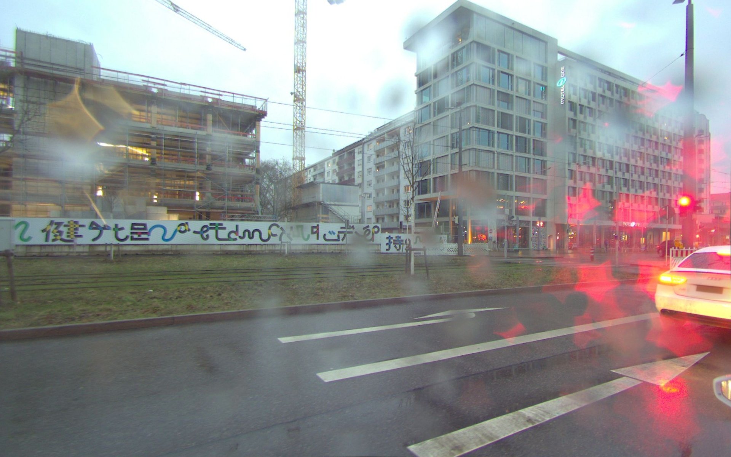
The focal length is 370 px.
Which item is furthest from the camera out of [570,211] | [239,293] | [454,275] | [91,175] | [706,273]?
[570,211]

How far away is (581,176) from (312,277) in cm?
6712

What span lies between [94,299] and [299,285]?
16.2ft

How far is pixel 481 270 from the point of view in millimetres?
15752

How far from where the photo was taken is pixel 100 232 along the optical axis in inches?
1223

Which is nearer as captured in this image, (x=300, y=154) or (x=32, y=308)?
(x=32, y=308)

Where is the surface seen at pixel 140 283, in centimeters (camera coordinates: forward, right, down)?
(1110, -675, 150)

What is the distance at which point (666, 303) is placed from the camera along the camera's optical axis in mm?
5880

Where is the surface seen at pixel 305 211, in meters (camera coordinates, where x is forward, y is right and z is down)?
(56.02, -9.31, -2.86)

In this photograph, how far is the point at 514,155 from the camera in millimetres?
60378

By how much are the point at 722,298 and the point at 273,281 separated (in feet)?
34.2

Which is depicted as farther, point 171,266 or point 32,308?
point 171,266

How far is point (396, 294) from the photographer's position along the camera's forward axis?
8.22 metres

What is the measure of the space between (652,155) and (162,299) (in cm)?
9727

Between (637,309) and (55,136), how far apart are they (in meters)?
45.5

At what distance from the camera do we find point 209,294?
8625 mm

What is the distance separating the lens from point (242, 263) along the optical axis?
1893cm

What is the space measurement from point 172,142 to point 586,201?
218 feet

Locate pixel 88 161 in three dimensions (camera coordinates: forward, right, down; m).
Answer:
(36.54, -27.33, -6.51)

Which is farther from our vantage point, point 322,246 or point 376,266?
point 322,246

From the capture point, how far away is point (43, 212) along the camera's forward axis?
3496cm

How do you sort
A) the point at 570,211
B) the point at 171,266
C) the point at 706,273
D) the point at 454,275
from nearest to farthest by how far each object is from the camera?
the point at 706,273 < the point at 454,275 < the point at 171,266 < the point at 570,211

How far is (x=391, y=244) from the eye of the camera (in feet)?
134
